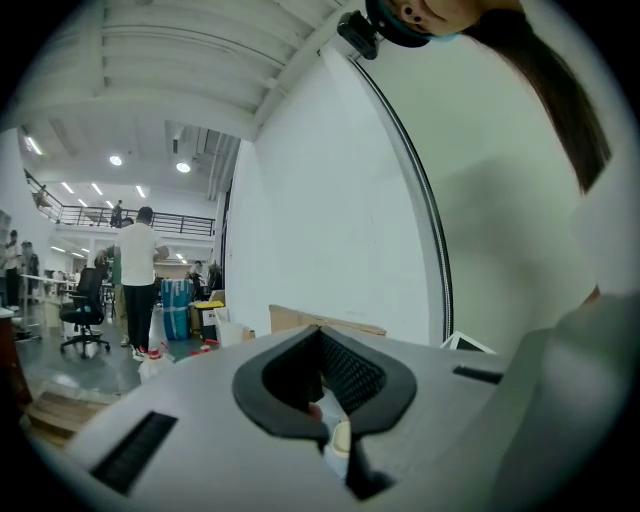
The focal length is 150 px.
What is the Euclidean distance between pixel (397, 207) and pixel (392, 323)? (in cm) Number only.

23.9

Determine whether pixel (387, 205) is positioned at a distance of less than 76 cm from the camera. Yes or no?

yes

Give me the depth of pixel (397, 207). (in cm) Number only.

28.7

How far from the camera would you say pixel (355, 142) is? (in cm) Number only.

39.3

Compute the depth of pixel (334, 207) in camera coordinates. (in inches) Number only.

17.7

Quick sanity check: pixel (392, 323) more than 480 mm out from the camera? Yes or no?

no

